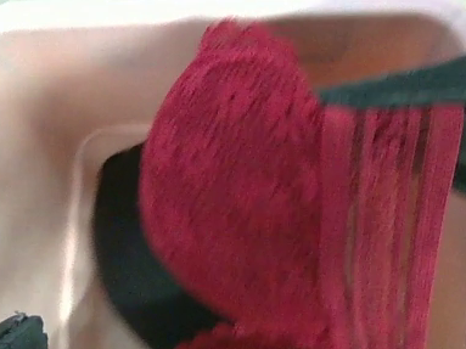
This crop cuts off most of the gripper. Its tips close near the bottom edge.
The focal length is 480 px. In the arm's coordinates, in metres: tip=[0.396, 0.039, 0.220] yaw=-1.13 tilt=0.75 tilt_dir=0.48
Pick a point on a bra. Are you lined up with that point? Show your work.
Bra: at (291, 209)
Where the gripper would land if it went straight down: (261, 328)
Gap right in the image ≈ 0.010 m
Gap up in the image ≈ 0.032 m
Image right, in the arm's axes = (cos(yaw), sin(yaw)) = (cos(-1.13), sin(-1.13)) = (0.427, -0.904)
Image up, in the arm's axes = (-sin(yaw), cos(yaw)) = (0.904, 0.427)
Move = gap right · image right + gap up · image up = 0.010 · (0.427, -0.904) + 0.032 · (0.904, 0.427) = (0.033, 0.005) m
New position = tip + move = (0.396, 0.039) + (0.033, 0.005) = (0.429, 0.044) m
Length of the move = √(0.033² + 0.005²) = 0.033 m
Lined up (within 0.02 m)? 0.033 ≥ 0.02, so no
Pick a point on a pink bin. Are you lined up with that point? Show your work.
Pink bin: at (45, 88)
Where the gripper would land if it went straight down: (261, 328)
Gap right in the image ≈ -0.100 m
Gap up in the image ≈ 0.108 m
Image right, in the arm's axes = (cos(yaw), sin(yaw)) = (cos(-1.13), sin(-1.13)) = (0.427, -0.904)
Image up, in the arm's axes = (-sin(yaw), cos(yaw)) = (0.904, 0.427)
Move = gap right · image right + gap up · image up = -0.100 · (0.427, -0.904) + 0.108 · (0.904, 0.427) = (0.055, 0.137) m
New position = tip + move = (0.396, 0.039) + (0.055, 0.137) = (0.451, 0.176) m
Length of the move = √(0.055² + 0.137²) = 0.148 m
Lined up (within 0.02 m)? 0.148 ≥ 0.02, so no
